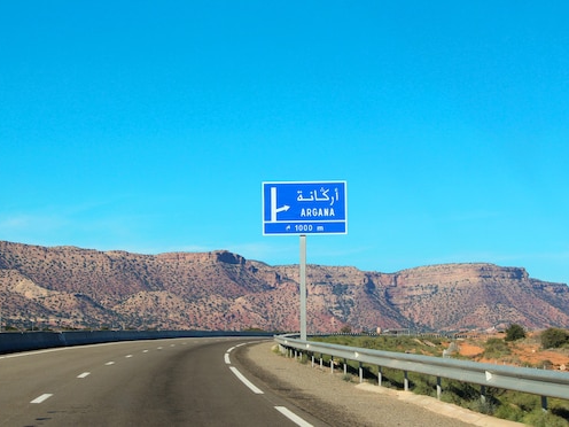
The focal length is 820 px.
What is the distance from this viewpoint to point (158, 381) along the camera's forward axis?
19258mm

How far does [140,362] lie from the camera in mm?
27936

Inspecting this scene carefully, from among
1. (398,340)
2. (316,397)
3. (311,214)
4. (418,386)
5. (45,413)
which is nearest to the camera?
(45,413)

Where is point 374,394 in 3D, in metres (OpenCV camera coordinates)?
(1.89, 3.79, 17.29)

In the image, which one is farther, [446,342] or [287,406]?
[446,342]

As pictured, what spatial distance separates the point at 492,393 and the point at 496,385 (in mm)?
10260

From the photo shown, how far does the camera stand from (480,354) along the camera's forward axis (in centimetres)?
5496

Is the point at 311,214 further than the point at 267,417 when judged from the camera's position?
Yes

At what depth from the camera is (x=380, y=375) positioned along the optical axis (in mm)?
18525

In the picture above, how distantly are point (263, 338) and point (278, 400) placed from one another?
211 ft

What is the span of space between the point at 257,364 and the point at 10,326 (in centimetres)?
5049

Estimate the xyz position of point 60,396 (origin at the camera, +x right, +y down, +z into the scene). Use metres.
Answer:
(-4.14, 3.38, 15.24)

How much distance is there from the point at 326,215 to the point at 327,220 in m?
0.24

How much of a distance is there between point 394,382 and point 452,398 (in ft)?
27.1

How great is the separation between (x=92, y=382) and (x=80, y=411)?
5743 millimetres

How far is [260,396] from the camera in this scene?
15939mm

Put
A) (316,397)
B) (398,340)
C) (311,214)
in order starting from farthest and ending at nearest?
(398,340) > (311,214) > (316,397)

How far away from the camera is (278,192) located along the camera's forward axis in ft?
114

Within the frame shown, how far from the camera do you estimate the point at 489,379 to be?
42.1 feet

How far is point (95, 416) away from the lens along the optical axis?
1238cm

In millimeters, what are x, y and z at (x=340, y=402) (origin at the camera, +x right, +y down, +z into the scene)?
(1035, 3510, 15333)

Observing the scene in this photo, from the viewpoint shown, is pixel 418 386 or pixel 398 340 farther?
pixel 398 340

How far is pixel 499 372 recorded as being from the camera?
40.9 feet
